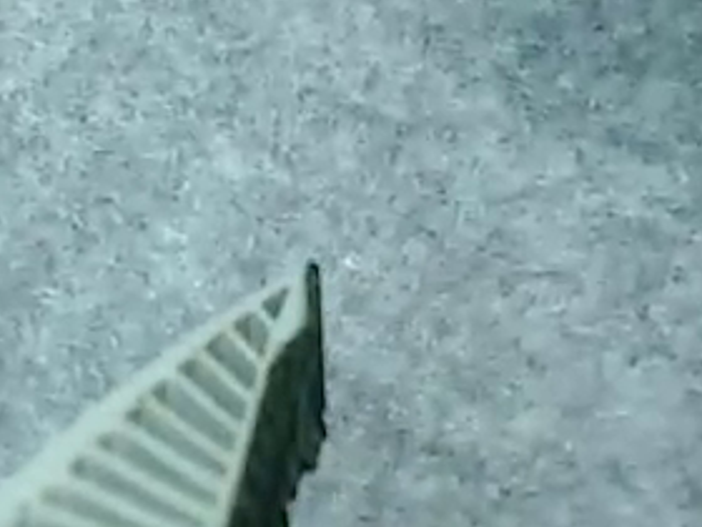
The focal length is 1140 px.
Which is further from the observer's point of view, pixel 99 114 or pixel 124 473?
pixel 99 114

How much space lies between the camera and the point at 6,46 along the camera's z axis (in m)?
0.17

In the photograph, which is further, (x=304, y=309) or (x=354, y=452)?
(x=354, y=452)

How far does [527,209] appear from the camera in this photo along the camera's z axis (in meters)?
0.16

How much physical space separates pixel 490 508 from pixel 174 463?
0.334ft

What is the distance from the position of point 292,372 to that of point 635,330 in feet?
0.25

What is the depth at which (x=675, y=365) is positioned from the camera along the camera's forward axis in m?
0.17

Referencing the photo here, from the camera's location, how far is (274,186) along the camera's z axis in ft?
0.56

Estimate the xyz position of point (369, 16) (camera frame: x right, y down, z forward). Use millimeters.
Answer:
(2, -34, 154)

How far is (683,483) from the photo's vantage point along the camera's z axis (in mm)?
181

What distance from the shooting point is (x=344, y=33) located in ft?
0.51

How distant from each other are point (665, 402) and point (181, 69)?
0.09 metres

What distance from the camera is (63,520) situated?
9.1 centimetres

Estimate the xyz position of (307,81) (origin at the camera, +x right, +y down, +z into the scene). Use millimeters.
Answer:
(-6, -26, 160)

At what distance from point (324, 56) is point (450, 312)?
44 millimetres

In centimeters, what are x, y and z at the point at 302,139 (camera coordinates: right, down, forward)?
(-0.7, -1.8, 16.5)

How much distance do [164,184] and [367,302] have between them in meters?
0.04

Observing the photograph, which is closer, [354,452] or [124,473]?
[124,473]

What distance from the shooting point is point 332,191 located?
6.61 inches

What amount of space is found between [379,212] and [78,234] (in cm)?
4.7

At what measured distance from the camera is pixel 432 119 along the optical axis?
0.16 m
